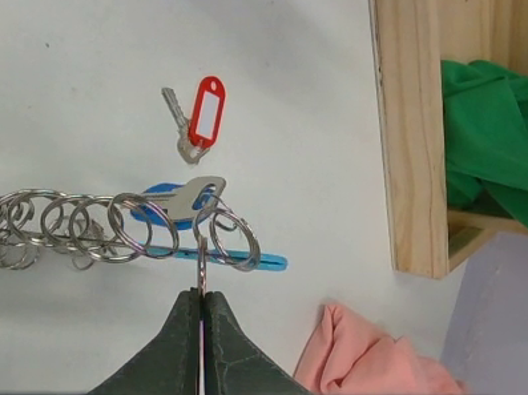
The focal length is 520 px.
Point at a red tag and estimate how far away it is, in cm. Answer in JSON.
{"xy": [205, 121], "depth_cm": 34.4}
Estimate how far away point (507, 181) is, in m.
0.427
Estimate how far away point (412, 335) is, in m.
0.579
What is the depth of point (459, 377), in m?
0.634
